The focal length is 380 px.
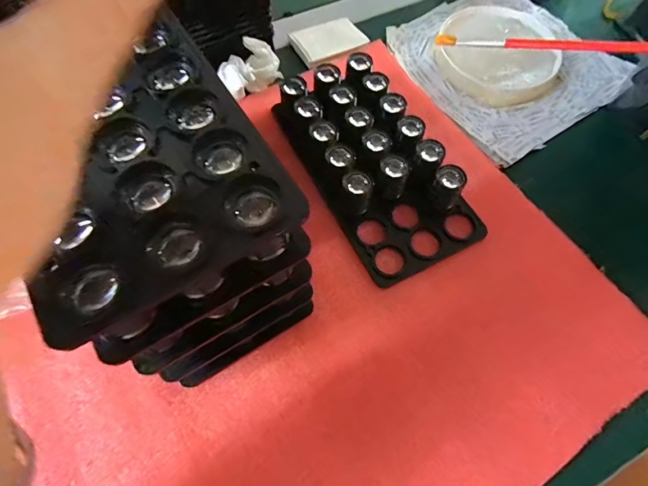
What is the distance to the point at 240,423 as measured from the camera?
0.24m

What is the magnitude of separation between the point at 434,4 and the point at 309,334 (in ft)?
1.27

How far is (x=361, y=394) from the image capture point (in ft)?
0.83

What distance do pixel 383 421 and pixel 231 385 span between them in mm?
101

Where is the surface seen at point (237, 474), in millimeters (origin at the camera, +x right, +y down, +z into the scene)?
(-53, 140, 232)

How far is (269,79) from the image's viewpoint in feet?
1.22

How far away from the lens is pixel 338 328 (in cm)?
26.8

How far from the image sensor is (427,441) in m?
0.24

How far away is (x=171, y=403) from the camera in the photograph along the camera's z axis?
0.813 ft

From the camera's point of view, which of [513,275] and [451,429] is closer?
[451,429]

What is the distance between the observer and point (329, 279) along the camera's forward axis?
281 mm

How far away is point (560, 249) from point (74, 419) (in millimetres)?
356

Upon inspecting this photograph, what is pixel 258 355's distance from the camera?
0.26m

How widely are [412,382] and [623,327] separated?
0.15 m

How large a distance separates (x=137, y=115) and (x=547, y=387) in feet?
0.93

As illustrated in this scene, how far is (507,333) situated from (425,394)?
7.3 centimetres

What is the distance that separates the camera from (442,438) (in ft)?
0.79

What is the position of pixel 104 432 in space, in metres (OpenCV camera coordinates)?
(-0.137, 0.118, 0.239)

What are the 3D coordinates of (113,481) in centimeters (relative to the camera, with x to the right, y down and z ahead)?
(-12.6, 14.2, 22.8)

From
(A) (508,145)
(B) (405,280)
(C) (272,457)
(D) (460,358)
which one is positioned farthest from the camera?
(A) (508,145)

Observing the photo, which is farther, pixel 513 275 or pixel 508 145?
pixel 508 145

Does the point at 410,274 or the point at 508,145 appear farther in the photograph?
the point at 508,145

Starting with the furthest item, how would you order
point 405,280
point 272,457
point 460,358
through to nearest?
1. point 405,280
2. point 460,358
3. point 272,457
